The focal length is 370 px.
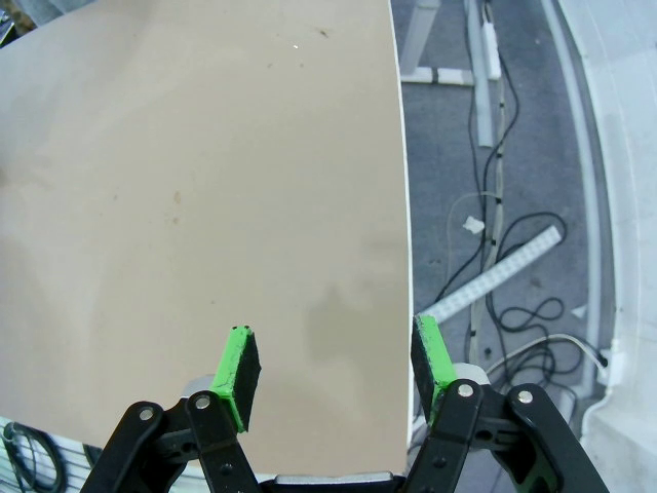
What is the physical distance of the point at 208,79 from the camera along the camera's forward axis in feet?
1.141

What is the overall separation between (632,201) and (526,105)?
1.761 ft

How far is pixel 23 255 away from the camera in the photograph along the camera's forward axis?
0.356m

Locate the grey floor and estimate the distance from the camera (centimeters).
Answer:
(493,123), 119.2 centimeters

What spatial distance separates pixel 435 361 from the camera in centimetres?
11.5

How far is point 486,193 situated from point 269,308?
106.9 centimetres

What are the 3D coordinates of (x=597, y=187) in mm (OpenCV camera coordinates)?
(1022, -253, 1139)

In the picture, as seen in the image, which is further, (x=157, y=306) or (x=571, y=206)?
(x=571, y=206)

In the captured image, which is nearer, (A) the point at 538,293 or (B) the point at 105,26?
(B) the point at 105,26

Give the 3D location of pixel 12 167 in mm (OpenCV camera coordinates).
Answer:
(-426, -116, 359)

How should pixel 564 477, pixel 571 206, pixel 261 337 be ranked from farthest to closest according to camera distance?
1. pixel 571 206
2. pixel 261 337
3. pixel 564 477

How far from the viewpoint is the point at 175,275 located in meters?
0.347

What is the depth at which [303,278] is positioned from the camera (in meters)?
0.343

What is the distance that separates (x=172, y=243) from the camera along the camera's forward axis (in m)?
0.347

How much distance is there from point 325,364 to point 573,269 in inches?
48.30

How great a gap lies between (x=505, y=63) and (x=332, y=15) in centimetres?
119.3

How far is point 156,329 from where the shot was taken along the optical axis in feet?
1.141

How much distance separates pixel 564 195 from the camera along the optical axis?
3.857 feet
